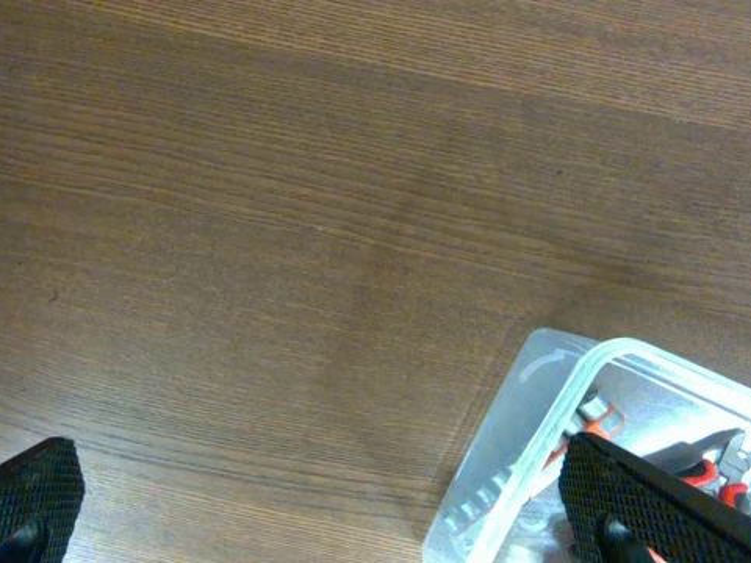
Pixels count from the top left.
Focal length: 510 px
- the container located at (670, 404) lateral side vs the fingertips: right
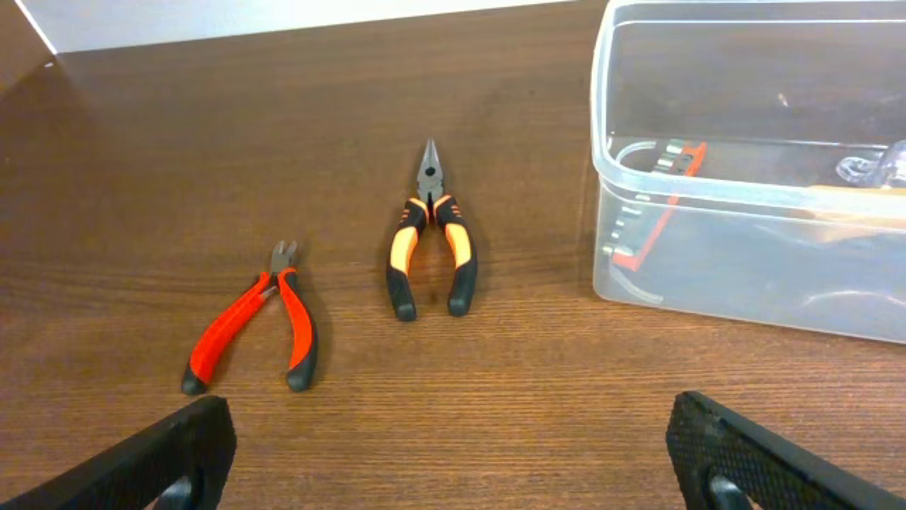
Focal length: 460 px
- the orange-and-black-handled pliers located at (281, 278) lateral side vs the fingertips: left
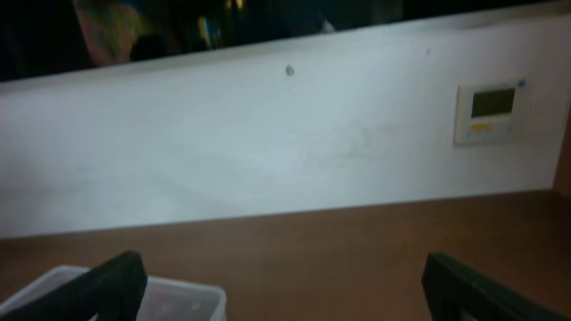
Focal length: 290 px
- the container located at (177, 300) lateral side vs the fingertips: left
